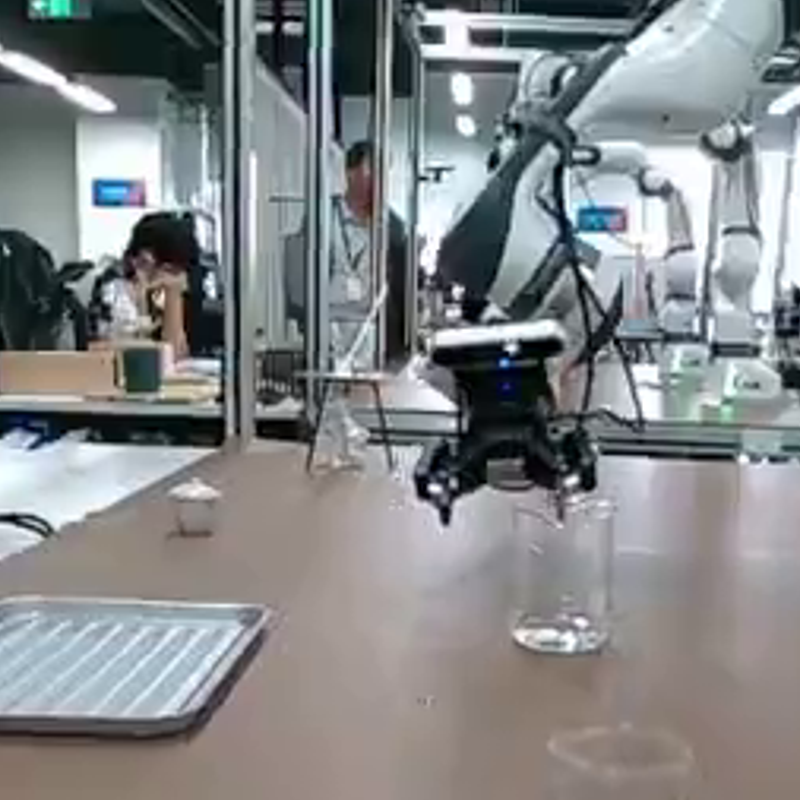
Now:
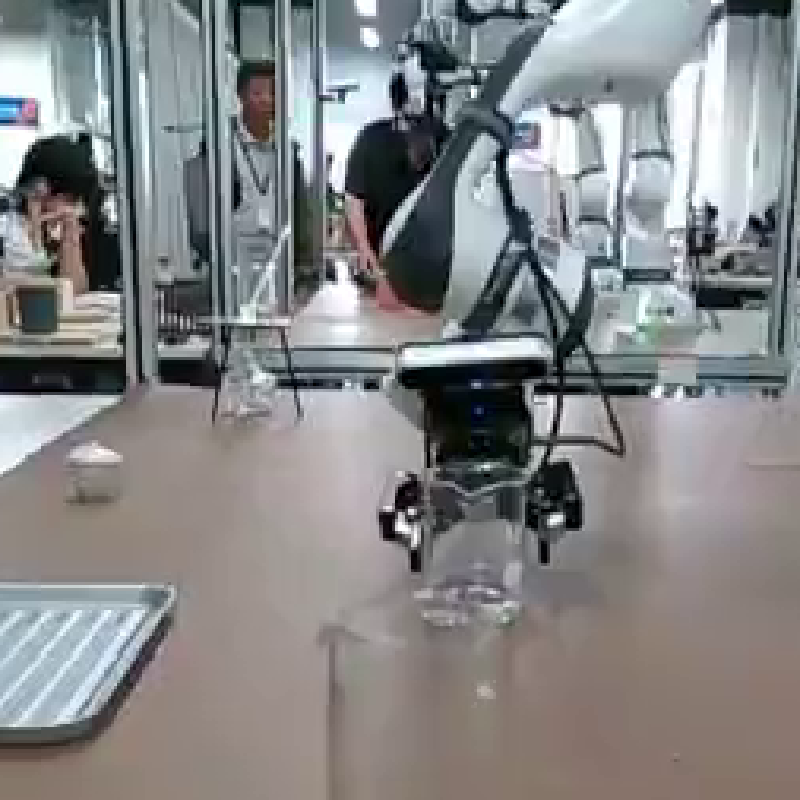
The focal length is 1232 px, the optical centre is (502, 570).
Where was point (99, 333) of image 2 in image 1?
[198, 394]
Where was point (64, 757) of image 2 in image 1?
[165, 749]
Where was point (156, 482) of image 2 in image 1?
[252, 520]
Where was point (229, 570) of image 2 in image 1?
[322, 598]
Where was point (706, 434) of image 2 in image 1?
[791, 497]
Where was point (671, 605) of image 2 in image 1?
[757, 641]
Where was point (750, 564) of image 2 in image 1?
out of view
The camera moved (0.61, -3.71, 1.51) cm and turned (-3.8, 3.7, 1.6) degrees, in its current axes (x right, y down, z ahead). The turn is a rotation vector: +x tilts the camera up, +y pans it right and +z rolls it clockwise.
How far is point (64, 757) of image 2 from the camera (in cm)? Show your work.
In image 1: (165, 749)
Lens distortion: small
Without the rotation = (165, 749) rotated by (3.8, -3.7, -1.6) degrees = (85, 679)
Disparity in y = 679 − 757 = -78 px
Pixels from centre = 679 − 570 = 109 px
Depth = (focal length × move down − pixels from centre × move ahead) ÷ disparity = (1232 × (-3.71) − 109 × 1.51) ÷ (-78) = (-4570.72 − 164.59) ÷ (-78) = -4735.31 ÷ (-78) = 60.7 cm
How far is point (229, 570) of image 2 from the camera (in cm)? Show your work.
In image 1: (322, 598)
Lens distortion: small
Without the rotation = (322, 598) rotated by (3.8, -3.7, -1.6) degrees = (239, 522)
Disparity in y = 522 − 570 = -48 px
Pixels from centre = 522 − 570 = -48 px
Depth = (focal length × move down − pixels from centre × move ahead) ÷ disparity = (1232 × (-3.71) − (-48) × 1.51) ÷ (-48) = (-4570.72 − (-72.48)) ÷ (-48) = -4498.24 ÷ (-48) = 93.7 cm
